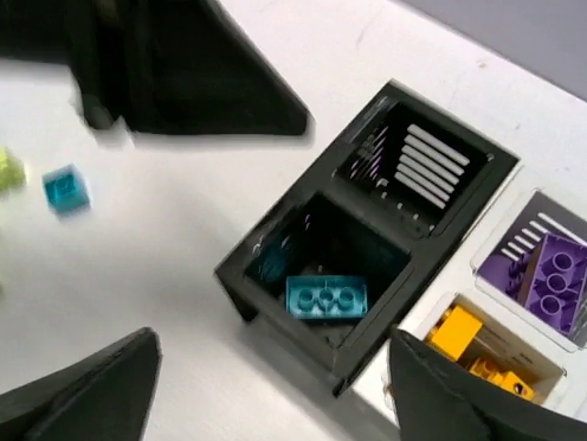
Please identify whether the teal brick at 328,296 or the tray at 434,307 is farther from the gripper's fingertips. Format: JSON
=> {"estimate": "teal brick"}
Tell me the name of whichever is farther from the gripper's fingertips, the purple brick at 556,276 or the bin at 269,299. Format: JSON
=> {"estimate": "purple brick"}
